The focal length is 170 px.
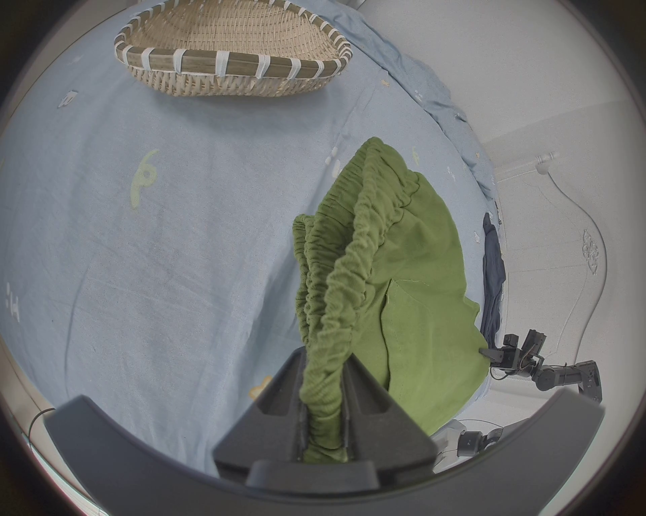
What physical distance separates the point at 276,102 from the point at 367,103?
18.9 cm

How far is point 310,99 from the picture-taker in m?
0.18

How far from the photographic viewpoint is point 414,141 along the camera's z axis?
12.11 inches

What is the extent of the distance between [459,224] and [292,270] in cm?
44.3

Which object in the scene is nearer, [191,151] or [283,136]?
[191,151]

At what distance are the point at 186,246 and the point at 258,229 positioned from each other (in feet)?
0.20

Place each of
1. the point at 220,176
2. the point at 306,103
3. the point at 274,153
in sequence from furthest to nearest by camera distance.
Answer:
the point at 306,103
the point at 274,153
the point at 220,176

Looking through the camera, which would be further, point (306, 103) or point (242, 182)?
point (306, 103)

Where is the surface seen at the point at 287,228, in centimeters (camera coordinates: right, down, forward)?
(-3.1, -2.6, 15.1)

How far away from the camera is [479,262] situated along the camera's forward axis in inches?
17.75

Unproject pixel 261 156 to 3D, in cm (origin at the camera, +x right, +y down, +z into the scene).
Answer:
(-5.8, -9.7, 14.5)

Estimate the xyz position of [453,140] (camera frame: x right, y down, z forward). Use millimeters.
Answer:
(478, -432, 467)

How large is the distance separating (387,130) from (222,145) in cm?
27.7

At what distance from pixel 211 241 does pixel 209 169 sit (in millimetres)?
64

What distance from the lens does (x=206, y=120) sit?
0.12 metres

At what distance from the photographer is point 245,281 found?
0.13 meters

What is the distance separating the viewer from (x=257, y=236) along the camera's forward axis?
139 mm

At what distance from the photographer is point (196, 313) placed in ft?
0.36

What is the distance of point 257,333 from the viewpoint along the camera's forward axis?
131 mm

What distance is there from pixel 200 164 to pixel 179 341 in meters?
0.14

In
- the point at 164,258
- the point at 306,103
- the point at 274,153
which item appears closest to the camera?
the point at 164,258

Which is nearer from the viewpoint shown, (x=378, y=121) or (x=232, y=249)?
(x=232, y=249)

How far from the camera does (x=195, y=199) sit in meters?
0.12
